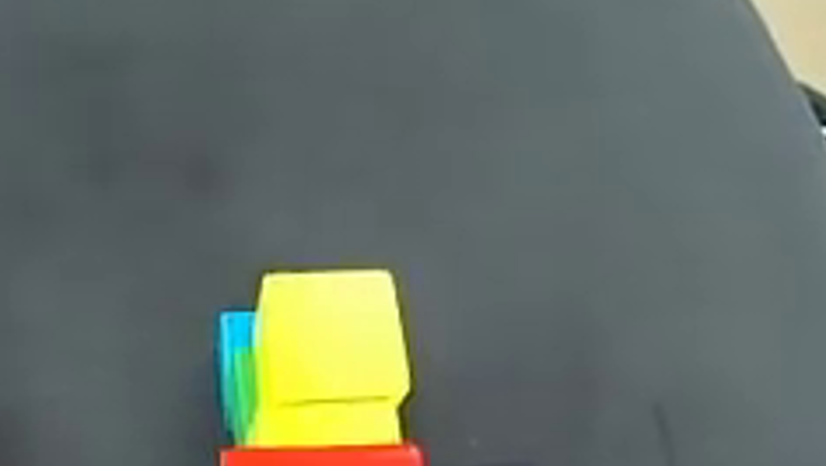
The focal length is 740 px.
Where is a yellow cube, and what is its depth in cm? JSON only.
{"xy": [327, 327], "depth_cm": 16.1}
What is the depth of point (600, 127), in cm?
33.1
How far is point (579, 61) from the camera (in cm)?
35.0
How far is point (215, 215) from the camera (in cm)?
27.3
